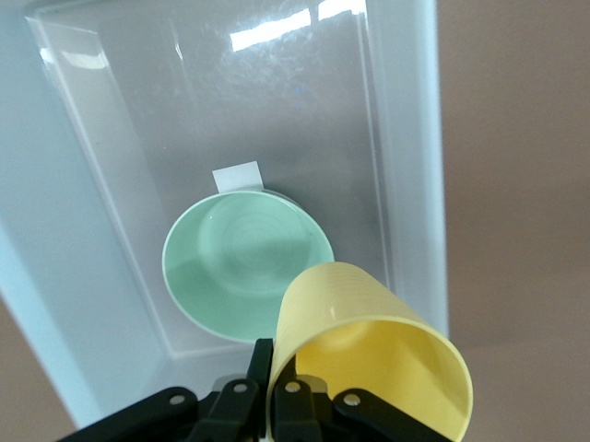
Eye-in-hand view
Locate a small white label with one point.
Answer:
236,178
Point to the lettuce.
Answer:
not in this picture
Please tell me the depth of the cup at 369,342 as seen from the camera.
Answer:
19.7 cm
